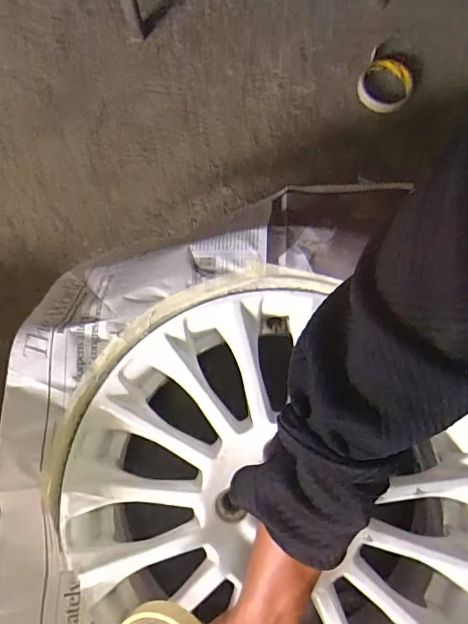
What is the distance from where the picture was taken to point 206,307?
47.6cm

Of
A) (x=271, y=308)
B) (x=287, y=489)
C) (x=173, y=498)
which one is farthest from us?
(x=271, y=308)

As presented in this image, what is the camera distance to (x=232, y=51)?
76.3 cm

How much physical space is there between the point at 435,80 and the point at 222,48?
362mm

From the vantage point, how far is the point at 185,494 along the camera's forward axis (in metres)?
0.440

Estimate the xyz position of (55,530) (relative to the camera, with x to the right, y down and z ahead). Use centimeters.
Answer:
(-16.9, 20.8, 42.2)

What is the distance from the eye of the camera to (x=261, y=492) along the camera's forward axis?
297 millimetres

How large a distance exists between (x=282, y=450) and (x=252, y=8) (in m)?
0.755

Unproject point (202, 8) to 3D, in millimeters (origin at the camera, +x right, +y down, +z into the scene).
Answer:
(-55, -529, 774)

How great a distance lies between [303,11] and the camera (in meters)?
0.780

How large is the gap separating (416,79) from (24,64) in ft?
2.170

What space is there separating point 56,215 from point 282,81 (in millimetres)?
435

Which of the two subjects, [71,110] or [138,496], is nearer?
[138,496]

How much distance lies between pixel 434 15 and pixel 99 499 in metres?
0.857

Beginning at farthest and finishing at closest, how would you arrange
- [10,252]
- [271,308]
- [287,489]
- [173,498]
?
1. [10,252]
2. [271,308]
3. [173,498]
4. [287,489]

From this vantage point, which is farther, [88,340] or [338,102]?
[338,102]

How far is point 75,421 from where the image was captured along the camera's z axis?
0.447 metres

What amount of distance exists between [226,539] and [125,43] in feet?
2.593

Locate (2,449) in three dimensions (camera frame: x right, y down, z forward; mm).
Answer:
(-211, 125, 405)

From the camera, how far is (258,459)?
1.462 ft

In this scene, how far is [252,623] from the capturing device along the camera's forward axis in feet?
1.061

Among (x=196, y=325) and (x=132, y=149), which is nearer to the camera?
(x=196, y=325)

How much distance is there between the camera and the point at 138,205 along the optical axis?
2.335ft
